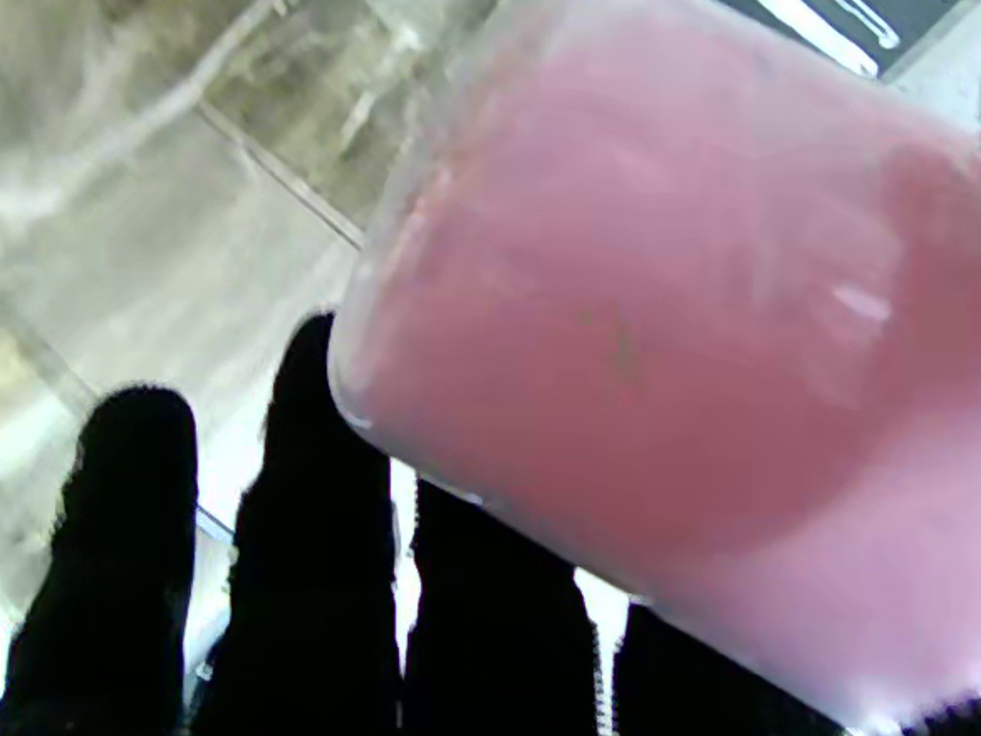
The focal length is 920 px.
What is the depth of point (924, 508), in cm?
8.3
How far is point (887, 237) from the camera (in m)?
0.082
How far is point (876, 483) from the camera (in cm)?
8.3
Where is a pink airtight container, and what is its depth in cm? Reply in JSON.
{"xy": [720, 336], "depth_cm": 8.0}
